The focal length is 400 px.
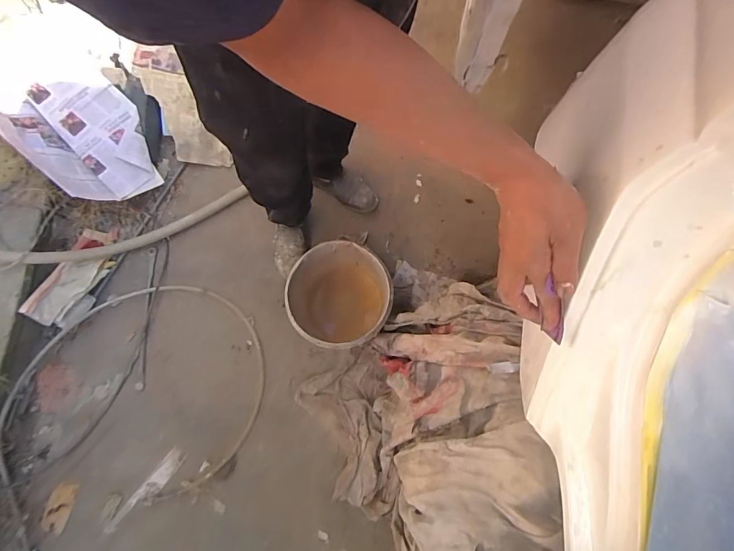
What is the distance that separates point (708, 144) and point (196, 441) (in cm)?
128.9

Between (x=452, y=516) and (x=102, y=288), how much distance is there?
113.7cm

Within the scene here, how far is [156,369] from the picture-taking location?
1.188m

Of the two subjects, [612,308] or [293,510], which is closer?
[612,308]

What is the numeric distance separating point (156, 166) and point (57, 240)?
0.357 meters

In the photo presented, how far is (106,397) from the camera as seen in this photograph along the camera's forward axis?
119.1cm

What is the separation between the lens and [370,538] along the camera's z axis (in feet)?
3.775

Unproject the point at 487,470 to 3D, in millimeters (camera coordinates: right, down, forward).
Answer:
(191, 309, 634)

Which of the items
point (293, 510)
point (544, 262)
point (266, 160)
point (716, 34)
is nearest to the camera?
point (716, 34)

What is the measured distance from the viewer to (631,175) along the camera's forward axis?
1.152ft

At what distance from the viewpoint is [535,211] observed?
381mm

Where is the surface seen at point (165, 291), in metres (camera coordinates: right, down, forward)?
(-0.616, 0.050, 1.223)

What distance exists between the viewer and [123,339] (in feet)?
3.919

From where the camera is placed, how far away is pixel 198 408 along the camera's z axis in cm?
117.6

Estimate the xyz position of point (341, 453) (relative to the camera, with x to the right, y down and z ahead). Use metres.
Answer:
(-0.073, 0.515, 1.156)

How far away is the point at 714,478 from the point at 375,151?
3.801 ft

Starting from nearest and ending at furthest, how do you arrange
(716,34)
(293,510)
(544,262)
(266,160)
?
(716,34)
(544,262)
(266,160)
(293,510)

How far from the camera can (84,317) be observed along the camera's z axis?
1.178 meters

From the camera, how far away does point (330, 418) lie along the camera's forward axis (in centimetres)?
116.8

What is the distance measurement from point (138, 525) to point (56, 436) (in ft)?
1.159

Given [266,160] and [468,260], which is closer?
[266,160]

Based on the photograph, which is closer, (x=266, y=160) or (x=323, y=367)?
(x=266, y=160)

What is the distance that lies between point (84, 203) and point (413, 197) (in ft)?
3.265
